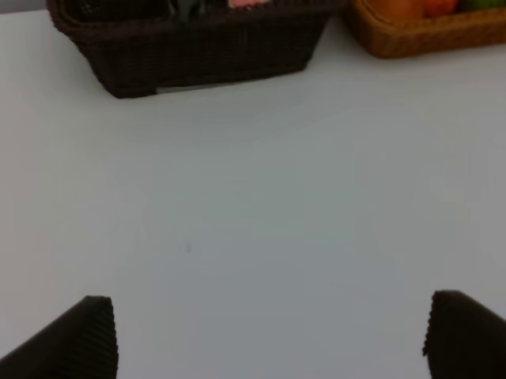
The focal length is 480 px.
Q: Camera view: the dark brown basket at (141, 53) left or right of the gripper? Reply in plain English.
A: Left, judging by the image.
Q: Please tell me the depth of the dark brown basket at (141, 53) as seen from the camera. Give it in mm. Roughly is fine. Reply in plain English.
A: 440 millimetres.
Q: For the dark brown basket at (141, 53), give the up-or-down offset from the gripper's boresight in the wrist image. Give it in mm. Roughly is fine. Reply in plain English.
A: Jog 20 millimetres up.
